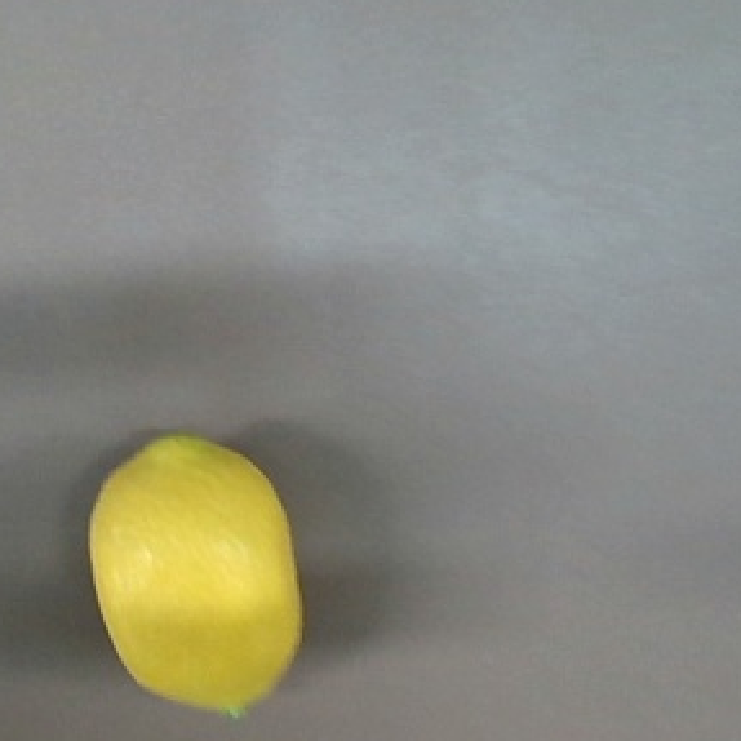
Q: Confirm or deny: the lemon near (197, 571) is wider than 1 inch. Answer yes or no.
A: Yes
